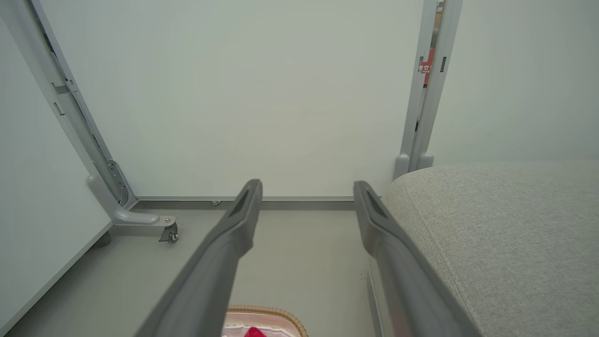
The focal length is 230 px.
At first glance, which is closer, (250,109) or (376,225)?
(376,225)

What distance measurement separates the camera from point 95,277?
0.649 m

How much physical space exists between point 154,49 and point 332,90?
49.2 cm

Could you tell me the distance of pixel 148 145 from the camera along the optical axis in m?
0.761

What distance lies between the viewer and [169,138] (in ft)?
2.433

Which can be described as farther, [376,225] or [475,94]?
[475,94]

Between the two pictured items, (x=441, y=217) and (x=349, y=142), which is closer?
(x=441, y=217)

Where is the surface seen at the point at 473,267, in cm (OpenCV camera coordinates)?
(18.2, 8.5, 23.9)

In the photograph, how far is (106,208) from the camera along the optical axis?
2.365ft

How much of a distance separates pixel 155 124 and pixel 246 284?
0.566 metres

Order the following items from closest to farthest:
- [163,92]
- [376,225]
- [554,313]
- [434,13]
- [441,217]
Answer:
1. [376,225]
2. [554,313]
3. [441,217]
4. [434,13]
5. [163,92]

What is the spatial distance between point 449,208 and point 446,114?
1.452 feet

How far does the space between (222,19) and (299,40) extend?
7.64 inches

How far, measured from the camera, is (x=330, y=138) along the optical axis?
2.286ft

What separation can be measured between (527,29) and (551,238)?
572 mm

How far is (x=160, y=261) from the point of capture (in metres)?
0.692

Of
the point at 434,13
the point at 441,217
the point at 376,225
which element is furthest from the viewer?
the point at 434,13

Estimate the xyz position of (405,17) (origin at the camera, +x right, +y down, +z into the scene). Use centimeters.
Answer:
(24.5, -40.0, 53.0)

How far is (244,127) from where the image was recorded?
704 millimetres

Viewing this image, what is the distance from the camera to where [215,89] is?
25.62 inches

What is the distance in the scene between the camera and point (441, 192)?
344mm

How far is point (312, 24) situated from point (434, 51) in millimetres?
309

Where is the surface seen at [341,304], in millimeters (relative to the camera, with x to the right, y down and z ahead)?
(94, 272, 532)
